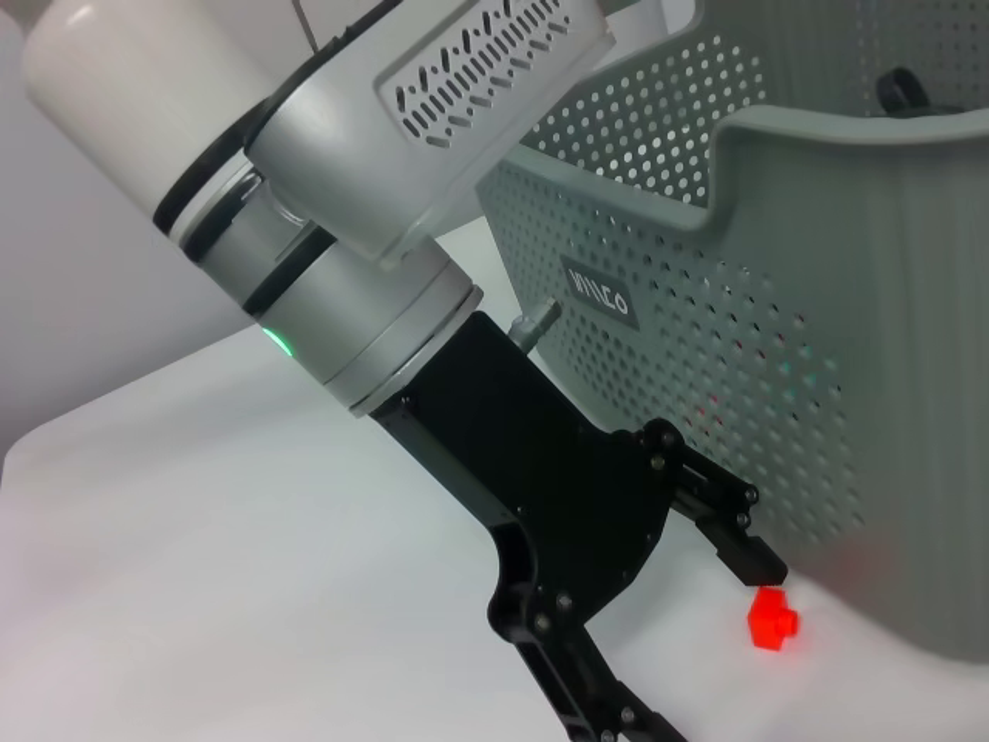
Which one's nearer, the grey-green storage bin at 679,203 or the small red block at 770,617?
the grey-green storage bin
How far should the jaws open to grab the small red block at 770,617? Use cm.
1.7 cm
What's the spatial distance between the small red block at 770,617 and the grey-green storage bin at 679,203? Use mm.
149 mm
